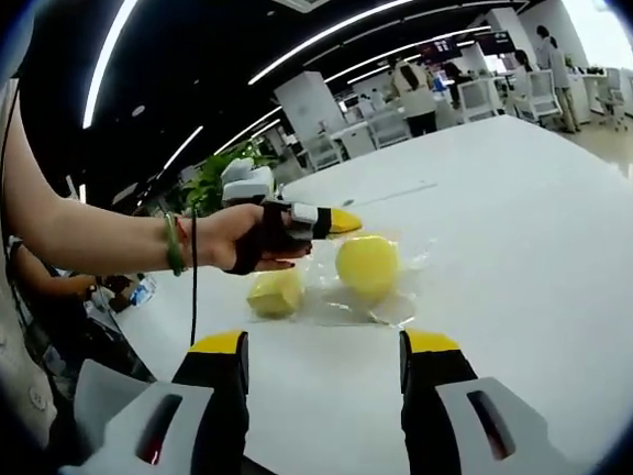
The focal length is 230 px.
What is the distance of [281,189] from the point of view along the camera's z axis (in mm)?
1121

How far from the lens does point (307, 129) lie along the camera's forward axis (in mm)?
4931

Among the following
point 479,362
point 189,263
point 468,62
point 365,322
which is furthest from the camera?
point 468,62

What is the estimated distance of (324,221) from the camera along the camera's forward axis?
292mm

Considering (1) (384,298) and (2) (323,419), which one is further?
(1) (384,298)

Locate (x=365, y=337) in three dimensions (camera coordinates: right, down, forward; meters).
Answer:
(0.056, 0.117, 0.250)

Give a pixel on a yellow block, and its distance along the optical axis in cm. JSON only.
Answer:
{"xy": [367, 266], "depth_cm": 28.6}

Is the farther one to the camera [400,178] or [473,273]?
[400,178]

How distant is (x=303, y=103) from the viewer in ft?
15.336

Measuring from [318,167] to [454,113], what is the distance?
2247 mm

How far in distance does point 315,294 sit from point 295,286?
0.036m

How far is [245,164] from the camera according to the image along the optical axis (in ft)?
0.986

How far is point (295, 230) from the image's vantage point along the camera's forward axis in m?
0.286

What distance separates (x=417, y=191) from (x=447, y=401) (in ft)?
1.673

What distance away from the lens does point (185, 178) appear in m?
5.217

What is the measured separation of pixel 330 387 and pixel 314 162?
3.696m

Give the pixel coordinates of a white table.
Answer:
(542, 224)

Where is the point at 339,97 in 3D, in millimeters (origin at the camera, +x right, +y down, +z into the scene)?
(552, -3563, 5116)

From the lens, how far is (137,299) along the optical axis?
33.62 inches
